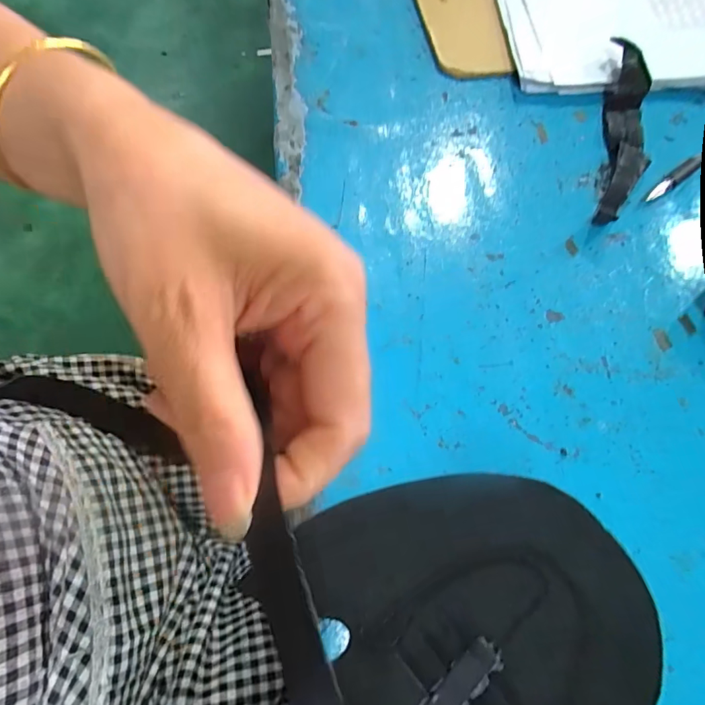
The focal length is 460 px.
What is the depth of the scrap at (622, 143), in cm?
32.7
